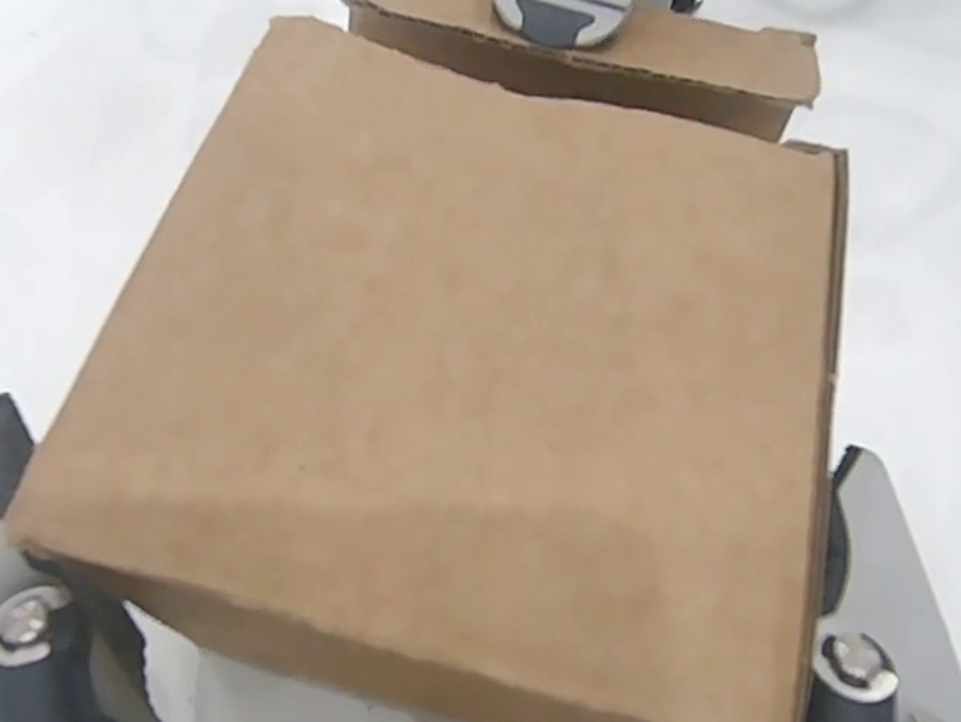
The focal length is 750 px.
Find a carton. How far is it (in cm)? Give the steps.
Pixel: (468, 335)
Opposite edges: (137, 263), (827, 426)
Size in the image = sqrt((827 - 137)^2 + (426 - 263)^2) = 709 px
Physical size: about 8.0 cm
Distance from the camera = focal length * physical size / size in the image = 750 * 8.0 / 709 = 8.5 cm
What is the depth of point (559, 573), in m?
0.073
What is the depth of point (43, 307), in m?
0.172
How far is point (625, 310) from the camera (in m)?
0.086
